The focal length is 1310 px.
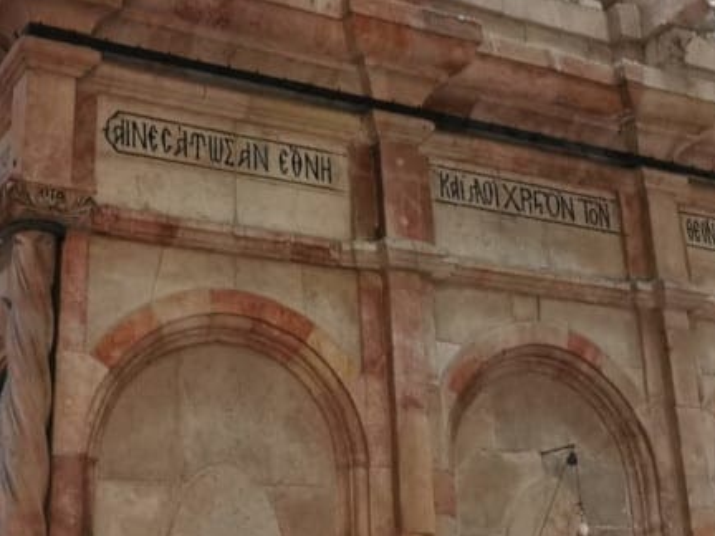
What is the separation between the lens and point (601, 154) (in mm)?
10173

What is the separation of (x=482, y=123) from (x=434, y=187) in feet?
2.36

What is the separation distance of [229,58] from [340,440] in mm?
2587

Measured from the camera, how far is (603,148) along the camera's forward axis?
1022 centimetres

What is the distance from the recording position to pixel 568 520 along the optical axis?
364 inches

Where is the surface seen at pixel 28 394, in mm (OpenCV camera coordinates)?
(-1807, 694, 7269)

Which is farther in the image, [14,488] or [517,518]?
[517,518]

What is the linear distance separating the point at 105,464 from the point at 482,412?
9.24 feet

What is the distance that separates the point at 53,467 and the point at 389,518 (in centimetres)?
217

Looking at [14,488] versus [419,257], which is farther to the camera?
[419,257]

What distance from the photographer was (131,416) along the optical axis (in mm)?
7793

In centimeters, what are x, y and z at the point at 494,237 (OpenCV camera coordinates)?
(99, -22, 950)

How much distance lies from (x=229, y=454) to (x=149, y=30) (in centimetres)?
271

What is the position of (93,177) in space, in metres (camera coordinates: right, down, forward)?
(-1.59, -0.54, 7.88)

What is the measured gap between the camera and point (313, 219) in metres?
8.71

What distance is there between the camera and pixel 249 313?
8.23m

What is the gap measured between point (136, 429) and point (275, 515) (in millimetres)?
1012

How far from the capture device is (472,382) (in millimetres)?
9061

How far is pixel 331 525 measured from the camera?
8229 mm

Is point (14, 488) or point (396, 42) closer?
point (14, 488)

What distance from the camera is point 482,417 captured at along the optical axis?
30.1ft
